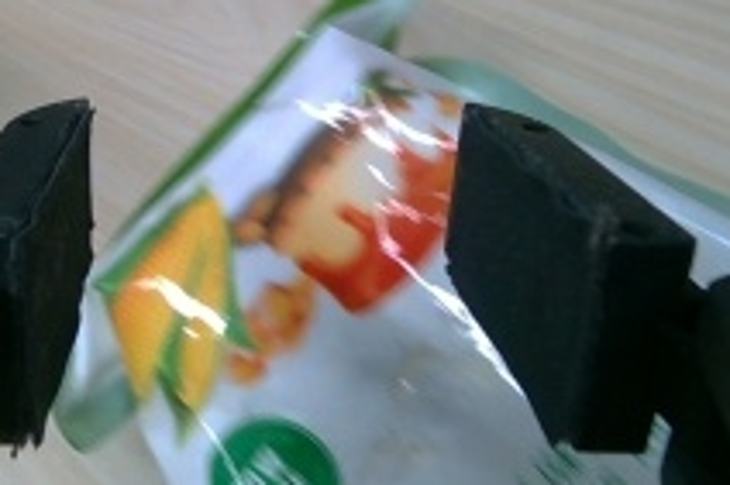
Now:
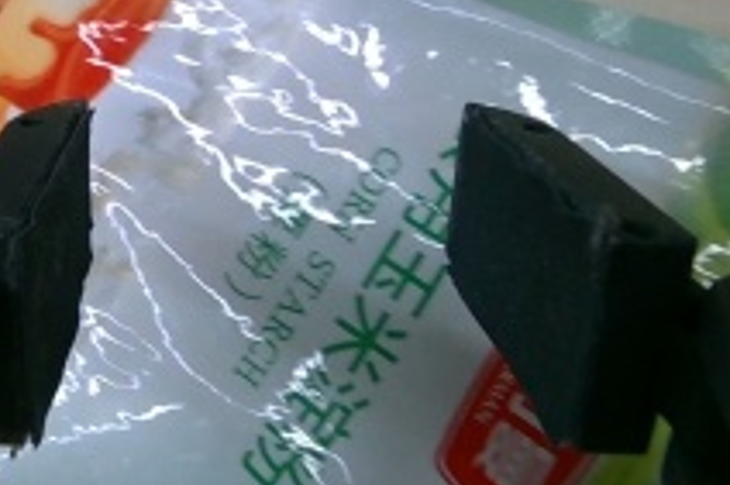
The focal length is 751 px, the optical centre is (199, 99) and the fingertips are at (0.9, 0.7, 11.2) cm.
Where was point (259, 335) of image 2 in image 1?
out of view
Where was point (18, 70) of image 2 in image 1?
[327, 253]
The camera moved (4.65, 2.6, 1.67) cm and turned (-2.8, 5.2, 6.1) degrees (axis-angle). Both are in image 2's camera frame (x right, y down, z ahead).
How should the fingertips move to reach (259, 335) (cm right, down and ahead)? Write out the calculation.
In image 1: out of view, so can't triangulate
Depth ≈ 12.1 cm
Right of the camera = (x − centre x) × depth ÷ focal length = (259 − 199) × 12.1 ÷ 751 = 1.0 cm
Down from the camera = (y − centre y) × depth ÷ focal length = (335 − 99) × 12.1 ÷ 751 = 3.8 cm
From the fingertips = (right, down, depth) − fingertips = (1.0, 3.8, 12.1) − (0.9, 0.7, 11.2) = (0.1, 3.1, 0.9) cm
Is that point where the fingertips would close? no
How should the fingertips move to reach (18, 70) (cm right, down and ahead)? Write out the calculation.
In image 1: (327, 253)
Lens distortion: small
Without the rotation = (327, 253) rotated by (2.8, -5.2, -6.1) degrees = (270, 203)
Parallax in x = 270 − 18 = 252 px
Pixels from centre = 270 − 199 = 71 px
Depth = (focal length × move right − pixels from centre × move ahead) ÷ parallax = (751 × 4.65 − 71 × 1.67) ÷ 252 = (3492.15 − 118.57) ÷ 252 = 3373.58 ÷ 252 = 13.4 cm
Right of the camera = (x − centre x) × depth ÷ focal length = (18 − 199) × 13.4 ÷ 751 = -3.2 cm
Down from the camera = (y − centre y) × depth ÷ focal length = (70 − 99) × 13.4 ÷ 751 = -0.5 cm
From the fingertips = (right, down, depth) − fingertips = (-3.2, -0.5, 13.4) − (0.9, 0.7, 11.2) = (-4.1, -1.2, 2.2) cm
Is that point where the fingertips would close? no
